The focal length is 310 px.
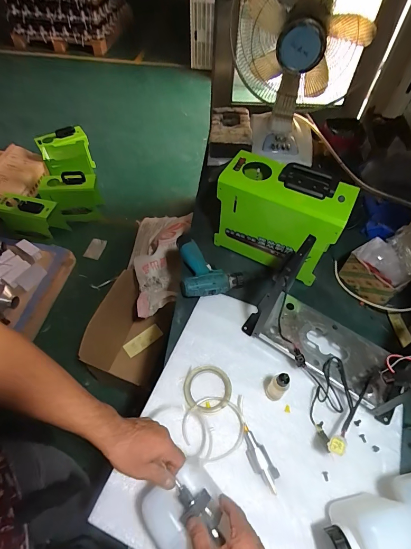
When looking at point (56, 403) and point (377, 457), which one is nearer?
point (56, 403)

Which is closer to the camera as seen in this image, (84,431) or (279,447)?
(84,431)

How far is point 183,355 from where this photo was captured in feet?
2.37

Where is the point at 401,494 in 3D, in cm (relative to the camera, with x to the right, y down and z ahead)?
(32.3, 36.1, 50.5)

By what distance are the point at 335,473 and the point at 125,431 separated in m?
0.42

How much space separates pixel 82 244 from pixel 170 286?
74.9 centimetres

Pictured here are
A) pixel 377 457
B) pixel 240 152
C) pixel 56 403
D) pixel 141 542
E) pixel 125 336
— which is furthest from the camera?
pixel 125 336

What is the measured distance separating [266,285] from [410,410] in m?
0.41

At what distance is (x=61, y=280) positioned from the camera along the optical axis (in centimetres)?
156.8

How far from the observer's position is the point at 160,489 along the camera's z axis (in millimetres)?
484

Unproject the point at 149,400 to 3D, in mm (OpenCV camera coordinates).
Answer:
(-120, 269, 657)

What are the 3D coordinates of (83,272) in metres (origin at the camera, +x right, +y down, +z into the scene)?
(-0.658, -0.010, 1.656)

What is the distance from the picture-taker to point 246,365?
0.71m

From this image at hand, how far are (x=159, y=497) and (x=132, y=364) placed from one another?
100.1 cm

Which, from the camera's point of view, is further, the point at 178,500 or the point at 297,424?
the point at 297,424

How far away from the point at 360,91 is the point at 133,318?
1647 millimetres

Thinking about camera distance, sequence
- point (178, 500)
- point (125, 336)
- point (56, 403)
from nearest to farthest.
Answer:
1. point (56, 403)
2. point (178, 500)
3. point (125, 336)

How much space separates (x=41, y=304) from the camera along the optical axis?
1.57 m

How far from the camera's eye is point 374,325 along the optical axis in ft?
2.61

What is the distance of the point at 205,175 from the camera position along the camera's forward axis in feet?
3.72

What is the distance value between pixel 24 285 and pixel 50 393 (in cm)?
125.0

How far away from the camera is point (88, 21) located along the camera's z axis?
219.0 centimetres

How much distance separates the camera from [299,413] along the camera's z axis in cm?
65.4
